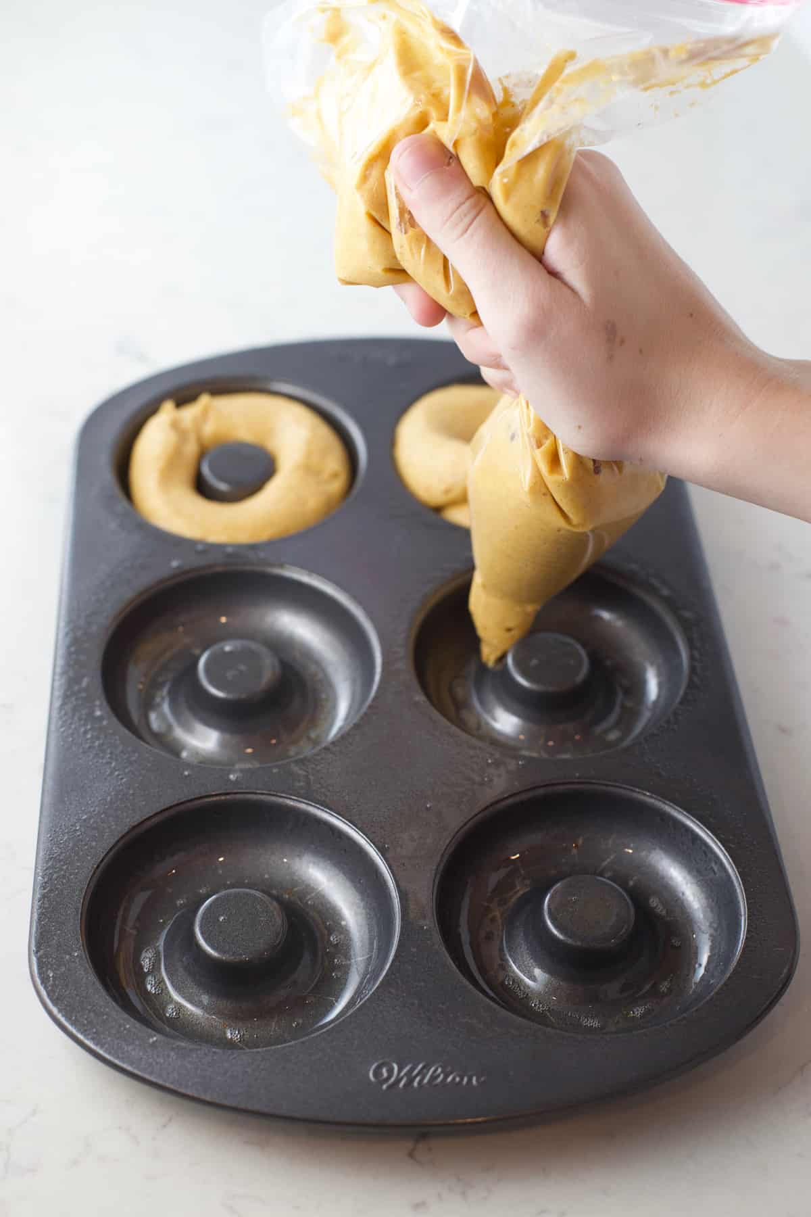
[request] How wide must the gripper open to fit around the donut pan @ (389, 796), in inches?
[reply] Around 8.5 inches
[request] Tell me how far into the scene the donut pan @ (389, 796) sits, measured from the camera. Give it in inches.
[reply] Around 21.5 inches
